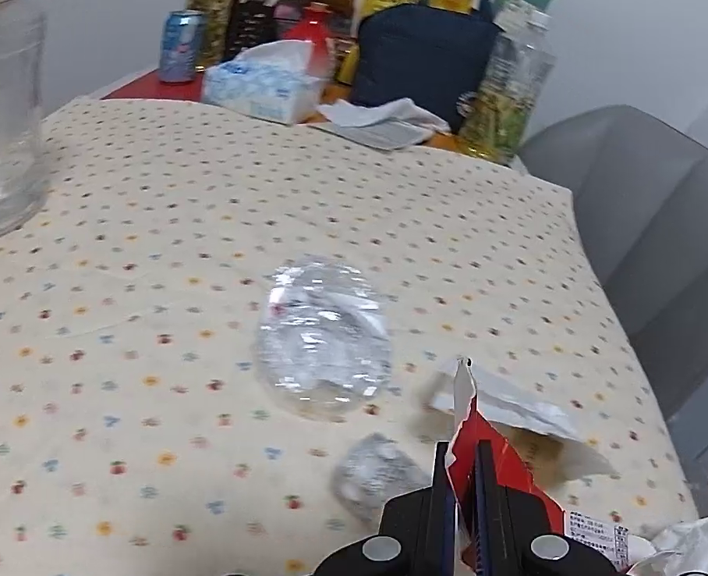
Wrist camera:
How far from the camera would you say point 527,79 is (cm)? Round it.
57 centimeters
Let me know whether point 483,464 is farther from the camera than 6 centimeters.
yes
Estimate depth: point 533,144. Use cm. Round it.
75 centimeters
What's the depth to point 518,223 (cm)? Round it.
50 centimeters
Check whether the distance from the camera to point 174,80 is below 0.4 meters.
no
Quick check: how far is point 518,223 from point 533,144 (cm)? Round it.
33 centimeters
